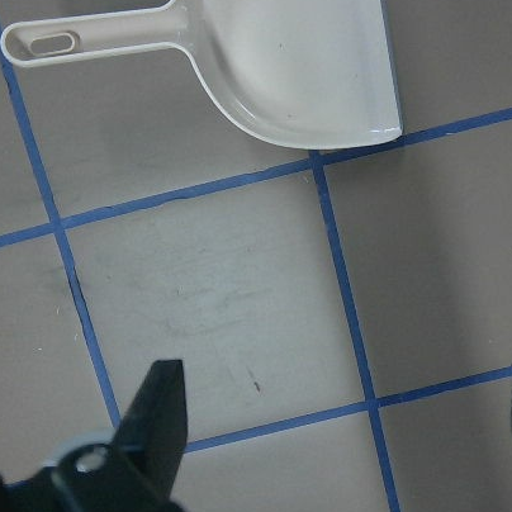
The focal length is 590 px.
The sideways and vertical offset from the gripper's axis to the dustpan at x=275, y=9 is 4.7 cm to the left and 14.5 cm up.
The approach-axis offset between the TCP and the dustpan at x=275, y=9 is 38.1 cm.
